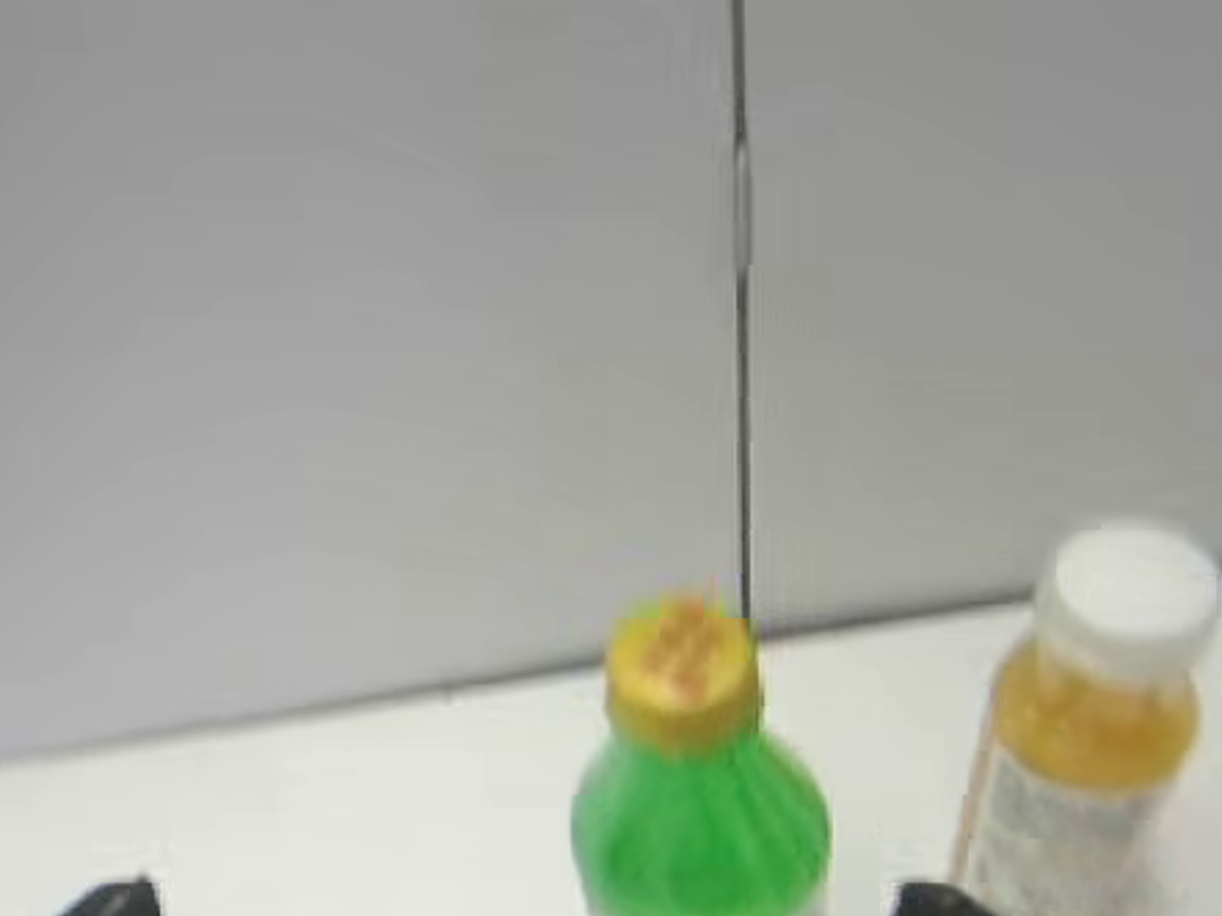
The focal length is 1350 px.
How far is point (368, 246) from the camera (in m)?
0.393
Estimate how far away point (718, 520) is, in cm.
50.3
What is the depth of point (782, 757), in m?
0.312
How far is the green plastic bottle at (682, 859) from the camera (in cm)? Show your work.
Real span ≈ 6.1 cm
Edges: (575, 859), (831, 859)
Span in the image = 831 − 575 = 256 px
Depth = focal length × real span / span in the image = 1350 × 6.1 / 256 = 32.2 cm
